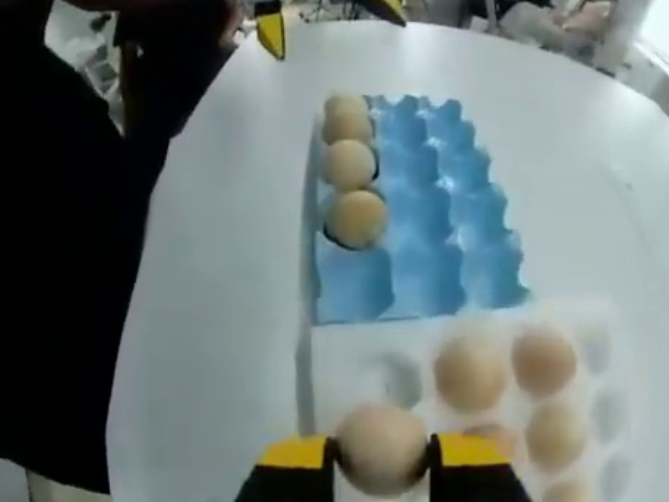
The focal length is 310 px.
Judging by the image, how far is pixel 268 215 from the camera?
259 mm

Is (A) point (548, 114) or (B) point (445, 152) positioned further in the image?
(A) point (548, 114)

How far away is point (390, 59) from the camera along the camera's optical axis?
412mm

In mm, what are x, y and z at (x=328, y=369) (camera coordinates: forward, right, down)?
(163, -4, 66)

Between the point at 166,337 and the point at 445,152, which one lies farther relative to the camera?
the point at 445,152

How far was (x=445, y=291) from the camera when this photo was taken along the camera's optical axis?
18.4 centimetres

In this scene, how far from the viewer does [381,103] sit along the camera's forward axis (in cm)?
29.2

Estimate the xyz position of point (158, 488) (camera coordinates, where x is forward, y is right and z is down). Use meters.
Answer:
(0.150, -0.142, 0.165)

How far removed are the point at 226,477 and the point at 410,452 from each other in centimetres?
14.7

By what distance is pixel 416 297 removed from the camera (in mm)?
180

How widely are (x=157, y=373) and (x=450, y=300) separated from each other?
0.22 m

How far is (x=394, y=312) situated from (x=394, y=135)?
171 mm

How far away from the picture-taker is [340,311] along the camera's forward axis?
179 millimetres

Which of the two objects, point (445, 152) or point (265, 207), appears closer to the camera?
point (445, 152)

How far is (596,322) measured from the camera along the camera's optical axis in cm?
15.8

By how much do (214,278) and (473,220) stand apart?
20.6 centimetres

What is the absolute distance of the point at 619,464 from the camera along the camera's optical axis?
0.334ft

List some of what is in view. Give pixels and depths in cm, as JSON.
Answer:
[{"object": "white tray", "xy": [352, 372], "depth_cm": 16.0}, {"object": "blue egg tray", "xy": [423, 248], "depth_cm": 20.2}, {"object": "tan egg", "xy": [381, 444], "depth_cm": 9.0}]
